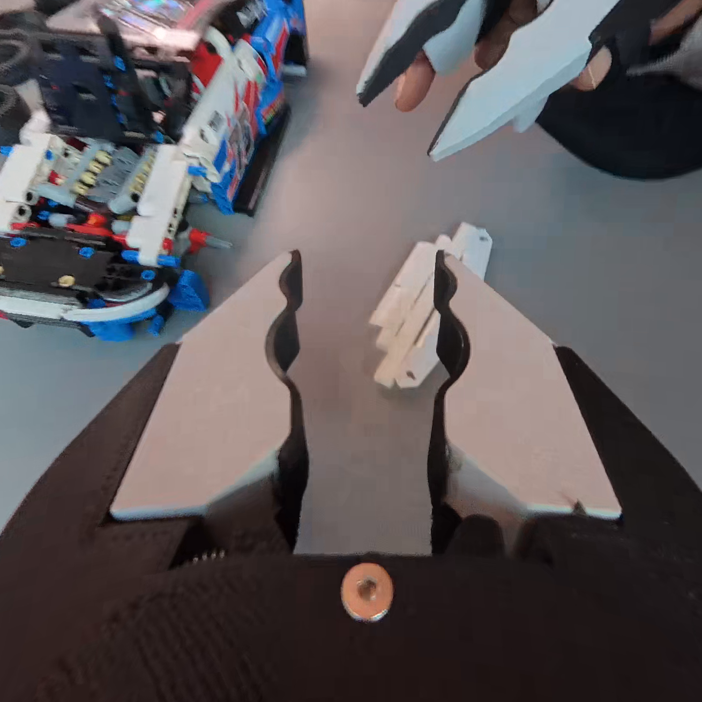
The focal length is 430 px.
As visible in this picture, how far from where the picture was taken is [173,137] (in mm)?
210

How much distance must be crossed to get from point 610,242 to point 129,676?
25.8 centimetres

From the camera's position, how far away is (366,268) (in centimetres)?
22.4

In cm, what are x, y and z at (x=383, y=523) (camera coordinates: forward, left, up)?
(17.1, -1.3, -6.3)

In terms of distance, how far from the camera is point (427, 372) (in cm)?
19.1

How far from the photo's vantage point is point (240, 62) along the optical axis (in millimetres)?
237

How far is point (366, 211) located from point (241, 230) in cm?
7.1

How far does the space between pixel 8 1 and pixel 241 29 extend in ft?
0.985

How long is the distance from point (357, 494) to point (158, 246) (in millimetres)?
135

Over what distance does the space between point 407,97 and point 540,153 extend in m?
0.113

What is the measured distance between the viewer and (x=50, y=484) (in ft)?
0.231

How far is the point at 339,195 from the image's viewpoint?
24.7cm

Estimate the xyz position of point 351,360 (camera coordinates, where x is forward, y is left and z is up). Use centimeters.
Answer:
(20.1, -0.1, -0.3)

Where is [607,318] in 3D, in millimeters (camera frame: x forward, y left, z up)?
(205, -126, 16)

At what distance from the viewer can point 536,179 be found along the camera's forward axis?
24.7cm

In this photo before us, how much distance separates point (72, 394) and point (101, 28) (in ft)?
0.512

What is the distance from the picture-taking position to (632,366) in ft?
0.635

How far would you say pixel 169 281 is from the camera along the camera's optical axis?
203mm
